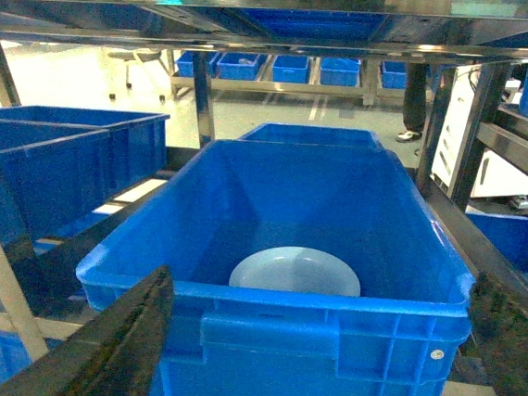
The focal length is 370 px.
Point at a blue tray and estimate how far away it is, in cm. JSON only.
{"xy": [272, 351], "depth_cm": 27.5}
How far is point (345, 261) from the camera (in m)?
0.617
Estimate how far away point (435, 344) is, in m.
0.277
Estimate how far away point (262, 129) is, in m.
1.013
